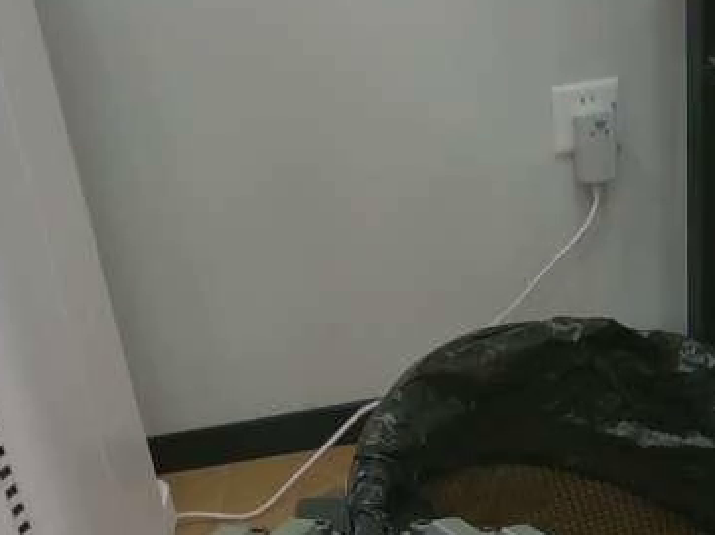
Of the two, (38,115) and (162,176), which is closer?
(38,115)

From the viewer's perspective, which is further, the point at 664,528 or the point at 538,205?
the point at 538,205

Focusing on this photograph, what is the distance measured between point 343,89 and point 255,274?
0.843 feet

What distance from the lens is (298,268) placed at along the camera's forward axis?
3.317 ft

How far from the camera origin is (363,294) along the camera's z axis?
1028mm

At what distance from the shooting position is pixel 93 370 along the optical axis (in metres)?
0.623

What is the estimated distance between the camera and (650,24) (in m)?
0.978

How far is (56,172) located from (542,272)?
649 mm

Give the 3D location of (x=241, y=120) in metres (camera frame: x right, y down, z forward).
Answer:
(-0.143, -0.178, 0.959)

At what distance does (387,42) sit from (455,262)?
28.9 centimetres

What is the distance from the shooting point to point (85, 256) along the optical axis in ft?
2.219

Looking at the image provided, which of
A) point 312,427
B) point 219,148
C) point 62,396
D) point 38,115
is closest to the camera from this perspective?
point 62,396

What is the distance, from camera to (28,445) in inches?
18.96

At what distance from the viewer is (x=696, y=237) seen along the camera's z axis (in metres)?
0.935

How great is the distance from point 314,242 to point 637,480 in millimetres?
737

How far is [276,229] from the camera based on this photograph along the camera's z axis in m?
0.995

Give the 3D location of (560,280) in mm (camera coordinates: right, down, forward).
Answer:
(269, 19, 1048)

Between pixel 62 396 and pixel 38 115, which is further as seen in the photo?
pixel 38 115

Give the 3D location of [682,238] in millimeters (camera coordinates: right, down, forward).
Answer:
(429, -36, 1051)

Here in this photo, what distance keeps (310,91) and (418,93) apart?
13.2 centimetres

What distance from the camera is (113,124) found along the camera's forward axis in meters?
0.944

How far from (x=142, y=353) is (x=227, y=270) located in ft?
0.532

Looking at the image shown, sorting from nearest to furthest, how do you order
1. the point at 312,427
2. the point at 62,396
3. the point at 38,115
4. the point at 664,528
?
1. the point at 664,528
2. the point at 62,396
3. the point at 38,115
4. the point at 312,427
